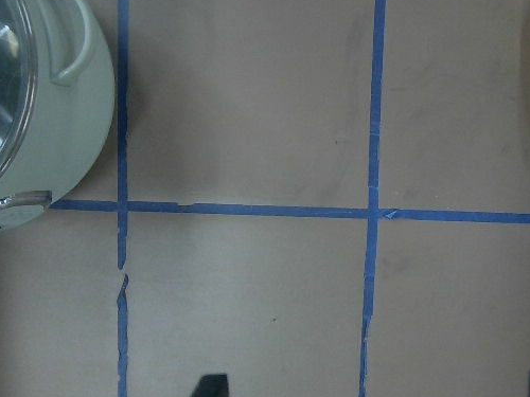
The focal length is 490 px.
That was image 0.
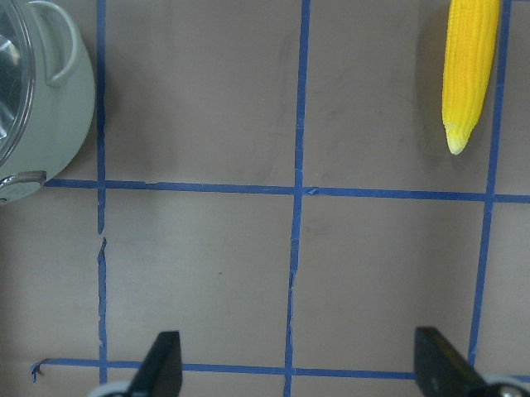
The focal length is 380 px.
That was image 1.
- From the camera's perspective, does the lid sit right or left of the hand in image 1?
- Left
